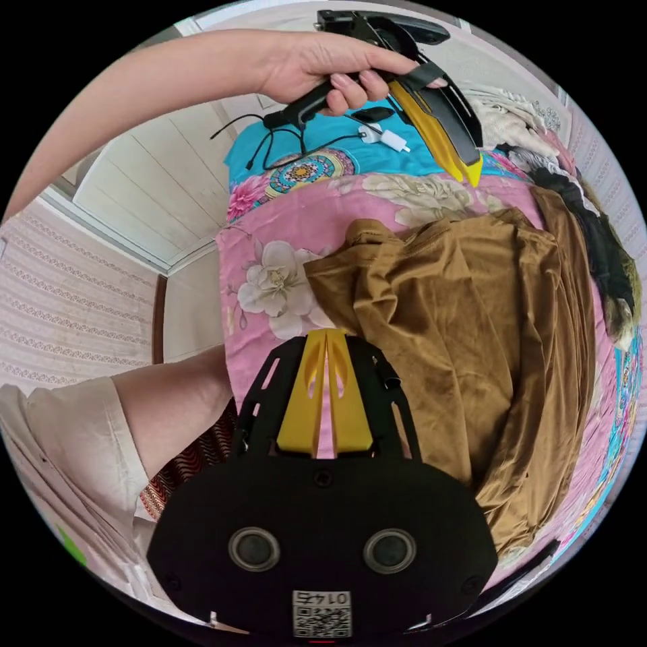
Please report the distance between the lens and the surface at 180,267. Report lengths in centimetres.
116.7 centimetres.
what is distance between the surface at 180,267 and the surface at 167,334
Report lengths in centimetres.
51.6 centimetres.
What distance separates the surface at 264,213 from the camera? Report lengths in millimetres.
270 millimetres.
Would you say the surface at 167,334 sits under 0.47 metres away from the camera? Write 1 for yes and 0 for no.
0
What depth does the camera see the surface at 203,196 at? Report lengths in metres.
0.752 metres.
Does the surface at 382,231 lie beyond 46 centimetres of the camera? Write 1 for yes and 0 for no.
0
